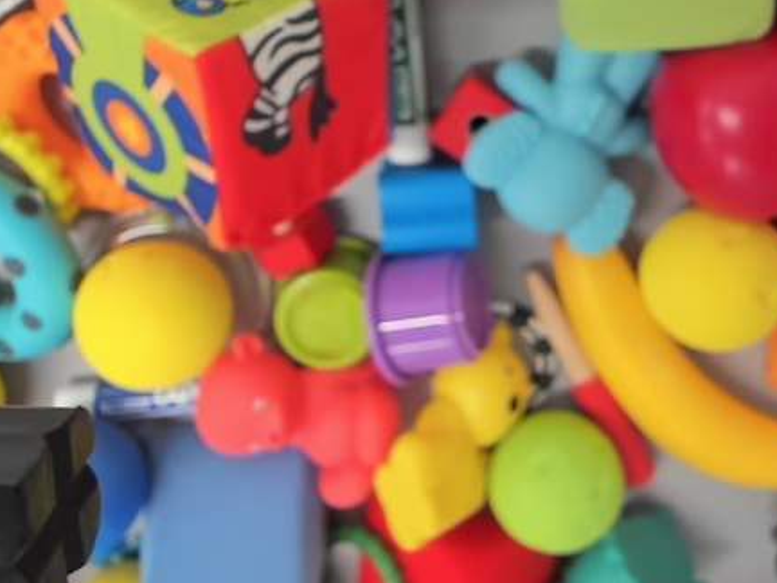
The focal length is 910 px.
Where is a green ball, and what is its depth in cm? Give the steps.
Position in the image: (556, 481)
Opposite edges: (507, 533), (605, 435)
Span in the image = sqrt((605 - 507)**2 + (533 - 435)**2) = 139 px
Actual span ~ 6.0 cm
Distance = focal length * actual span / span in the image = 910 * 6.0 / 139 = 39.3 cm
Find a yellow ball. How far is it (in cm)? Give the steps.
Position in the image: (151, 313)
Opposite edges: (99, 259), (213, 361)
Span in the image = sqrt((213 - 99)**2 + (361 - 259)**2) = 153 px
Actual span ~ 6.2 cm
Distance = focal length * actual span / span in the image = 910 * 6.2 / 153 = 36.9 cm
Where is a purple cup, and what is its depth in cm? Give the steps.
Position in the image: (425, 313)
Opposite edges: (428, 254), (432, 371)
Span in the image = sqrt((432 - 428)**2 + (371 - 254)**2) = 117 px
Actual span ~ 4.9 cm
Distance = focal length * actual span / span in the image = 910 * 4.9 / 117 = 38.1 cm
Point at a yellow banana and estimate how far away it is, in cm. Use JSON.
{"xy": [668, 384], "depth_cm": 39.0}
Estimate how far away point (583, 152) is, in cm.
36.2
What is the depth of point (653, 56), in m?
0.365
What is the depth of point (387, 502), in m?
0.389
